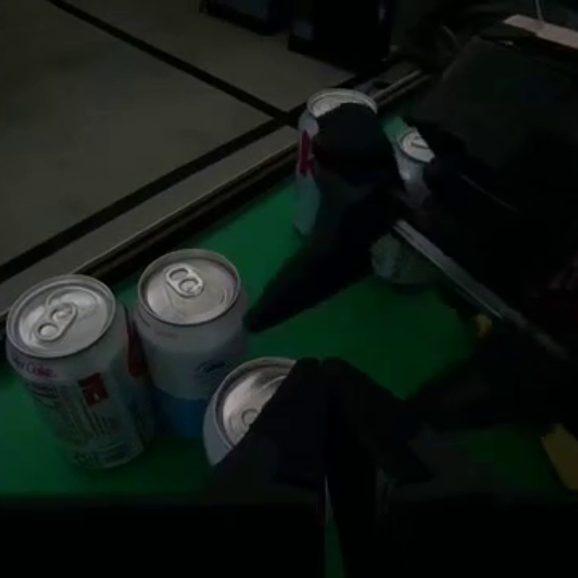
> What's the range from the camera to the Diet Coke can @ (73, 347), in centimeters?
25.3 cm
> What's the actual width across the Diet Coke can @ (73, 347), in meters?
0.059 m
